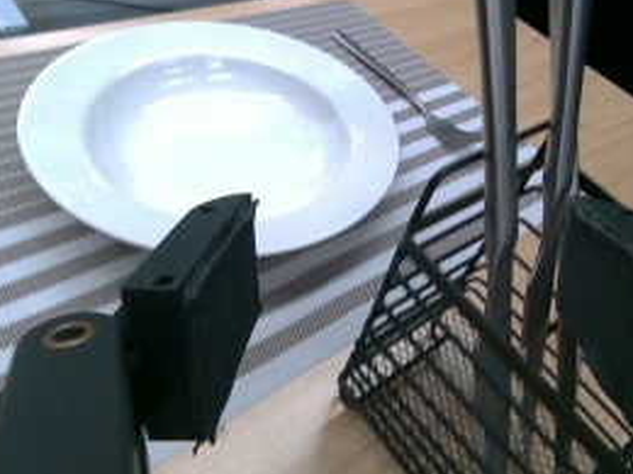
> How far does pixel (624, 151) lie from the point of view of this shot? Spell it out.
Forty-two centimetres.
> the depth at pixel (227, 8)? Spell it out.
Forty-eight centimetres.
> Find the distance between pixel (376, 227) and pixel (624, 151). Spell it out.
Twenty-six centimetres.
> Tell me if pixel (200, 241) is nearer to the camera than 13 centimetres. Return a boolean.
True
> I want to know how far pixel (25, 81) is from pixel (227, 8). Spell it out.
Eighteen centimetres.
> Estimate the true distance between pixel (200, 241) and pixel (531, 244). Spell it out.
Thirty centimetres.
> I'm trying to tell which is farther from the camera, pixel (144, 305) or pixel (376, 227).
Pixel (376, 227).
